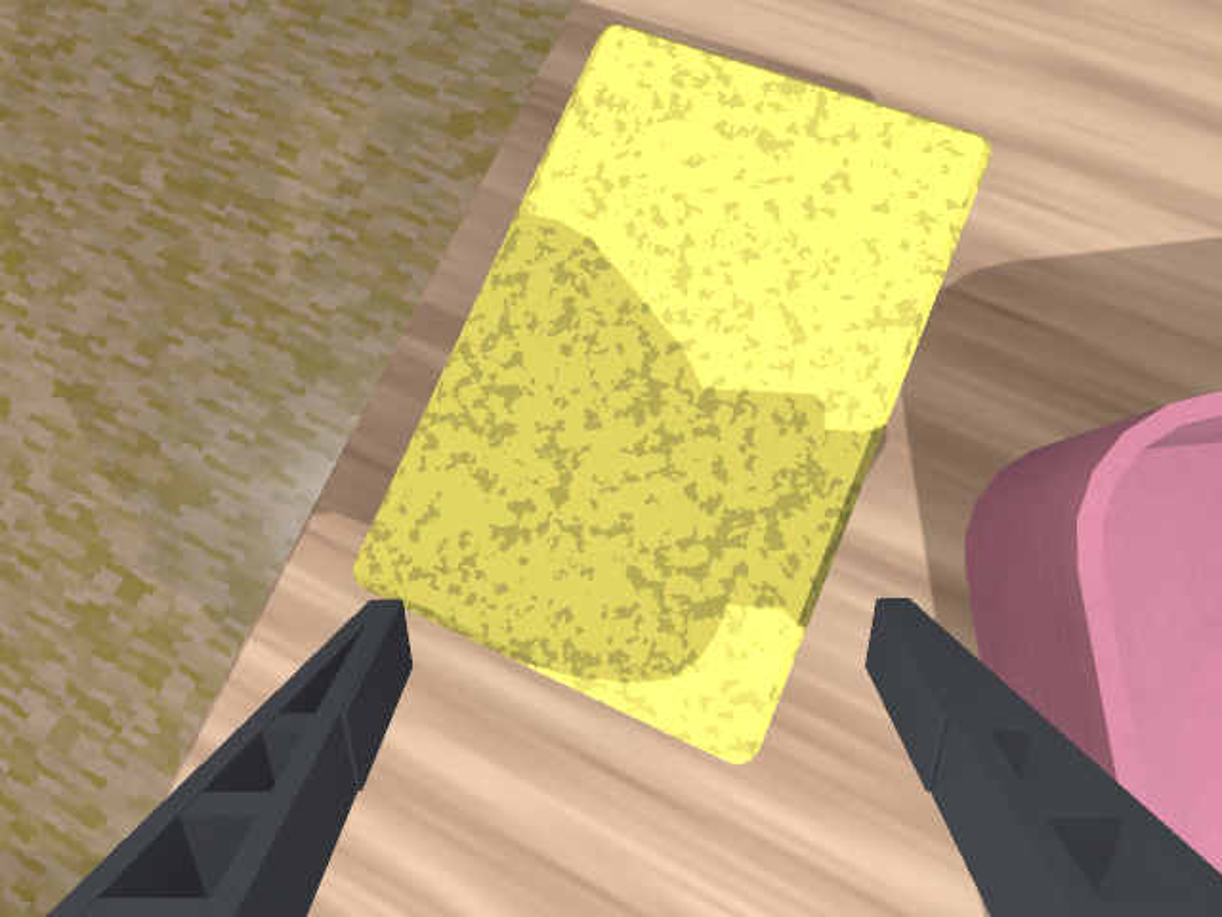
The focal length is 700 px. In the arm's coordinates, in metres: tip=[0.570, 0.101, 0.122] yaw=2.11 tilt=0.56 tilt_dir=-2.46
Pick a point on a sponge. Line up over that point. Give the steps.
Sponge: at (676, 383)
Spot straight below the gripper: (646, 621)
Error right in the image ≈ 0.008 m
Error up in the image ≈ 0.042 m
Image right, in the arm's axes = (cos(yaw), sin(yaw)) = (cos(2.11), sin(2.11)) = (-0.513, 0.858)
Image up, in the arm's axes = (-sin(yaw), cos(yaw)) = (-0.858, -0.513)
Move = error right × image right + error up × image up = 0.008 × (-0.513, 0.858) + 0.042 × (-0.858, -0.513) = (-0.040, -0.015) m
New position = tip + move = (0.570, 0.101) + (-0.040, -0.015) = (0.530, 0.086) m
Distance to move = √((-0.040)² + (-0.015)²) = 0.043 m
Lined up to begin with (within 0.02 m)? 0.043 ≥ 0.02, so no
